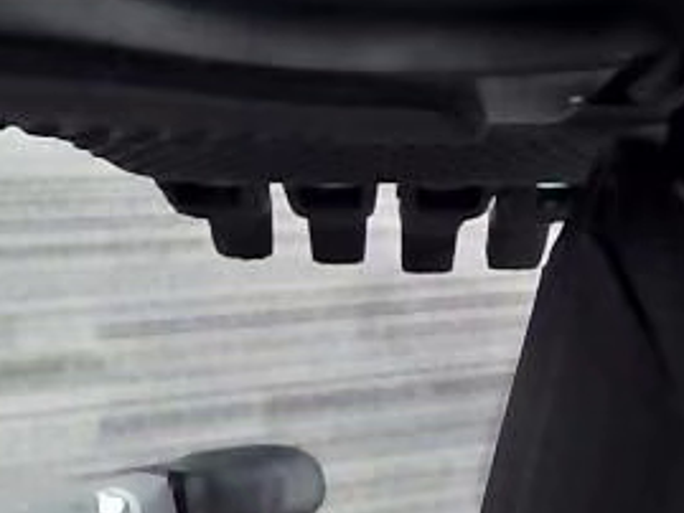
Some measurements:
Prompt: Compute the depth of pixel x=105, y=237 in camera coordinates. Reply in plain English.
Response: About 59.5 centimeters from the camera.

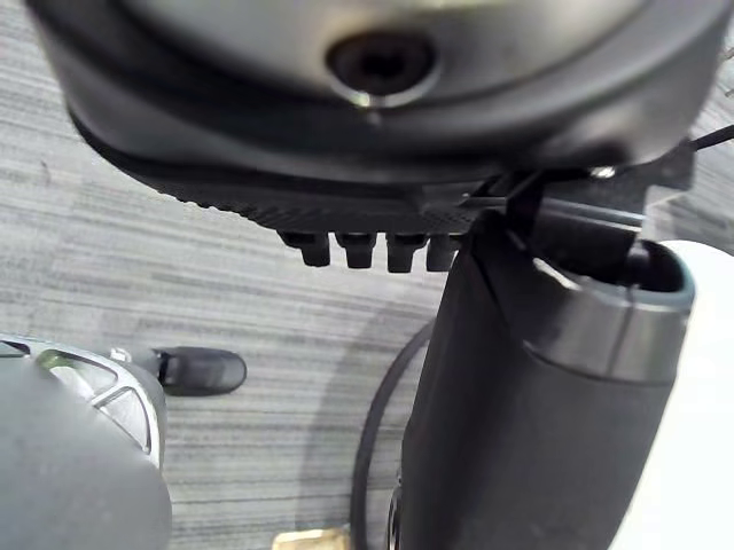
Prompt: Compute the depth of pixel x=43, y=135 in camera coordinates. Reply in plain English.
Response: About 49.3 centimeters from the camera.

